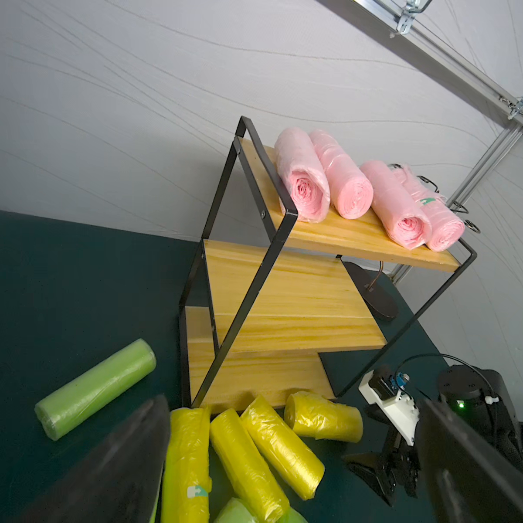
**Question:** Would the gripper still be short of the outermost yellow roll seen at (288, 454) after advancing 0.08 m in the direction it points?
**Answer:** Yep.

**Question:** Which horizontal and vertical shift centers the end effector on the outermost yellow roll seen at (288, 454) in meters? Count left and up as positive.
**Answer:** 0.009, -0.336

**Question:** Distance of the light green roll seen at (93, 389) from the gripper fingertips in meters?
**Answer:** 0.403

**Question:** can u tell if the pink roll seen at (352, 193) is left or right of gripper
**Answer:** right

**Question:** i need the depth for the pink roll seen at (352, 193)
Measure in meters.
**Answer:** 0.324

